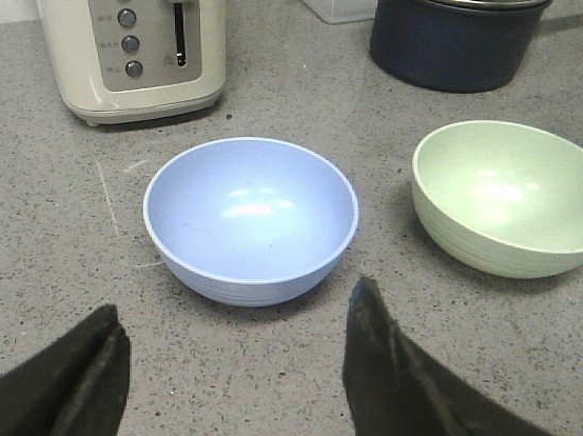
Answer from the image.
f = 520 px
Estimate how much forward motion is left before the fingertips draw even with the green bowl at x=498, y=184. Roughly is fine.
27 cm

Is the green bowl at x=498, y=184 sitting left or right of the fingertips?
right

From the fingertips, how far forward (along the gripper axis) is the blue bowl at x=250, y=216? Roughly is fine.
26 cm

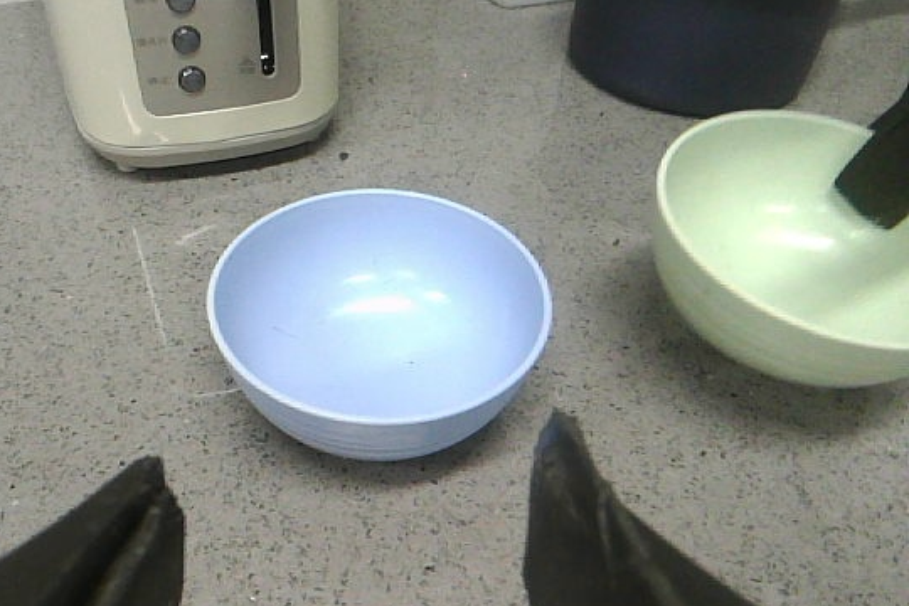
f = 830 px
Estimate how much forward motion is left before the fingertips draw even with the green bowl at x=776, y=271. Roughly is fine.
26 cm

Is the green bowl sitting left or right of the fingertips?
right

